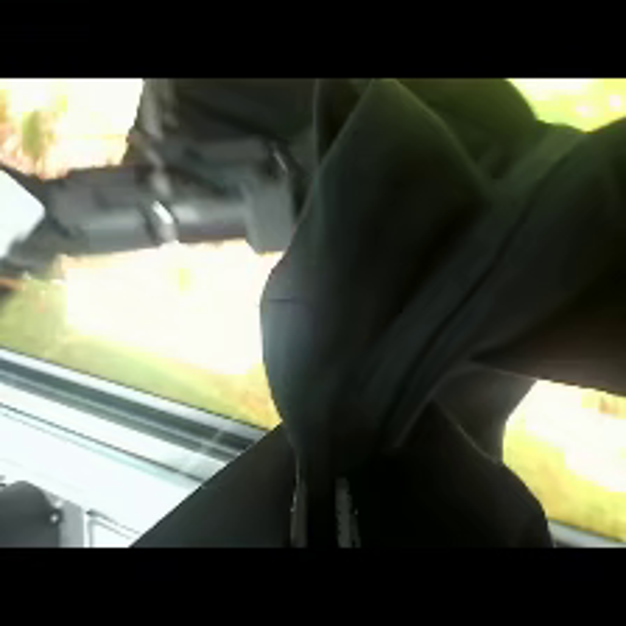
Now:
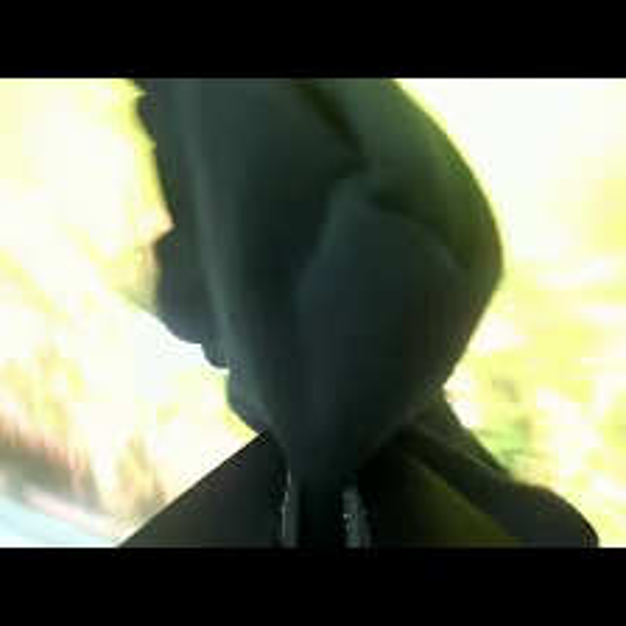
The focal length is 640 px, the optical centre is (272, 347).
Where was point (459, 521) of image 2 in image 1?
on the gripper
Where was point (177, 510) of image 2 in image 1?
on the gripper
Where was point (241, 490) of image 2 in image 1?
on the gripper
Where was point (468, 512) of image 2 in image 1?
on the gripper
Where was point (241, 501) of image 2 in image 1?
on the gripper
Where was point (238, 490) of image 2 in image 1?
on the gripper
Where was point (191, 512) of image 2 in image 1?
on the gripper
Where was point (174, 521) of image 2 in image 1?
on the gripper
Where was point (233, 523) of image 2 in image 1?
on the gripper
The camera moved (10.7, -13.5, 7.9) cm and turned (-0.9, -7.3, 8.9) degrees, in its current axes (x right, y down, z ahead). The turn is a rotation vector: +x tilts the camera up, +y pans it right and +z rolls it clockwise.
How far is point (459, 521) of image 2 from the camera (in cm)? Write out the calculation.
In image 1: it moves with the camera, so can't triangulate
Depth by eye ≈ 11.0 cm
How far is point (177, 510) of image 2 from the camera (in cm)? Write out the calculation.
In image 1: it moves with the camera, so can't triangulate
Depth by eye ≈ 11.6 cm
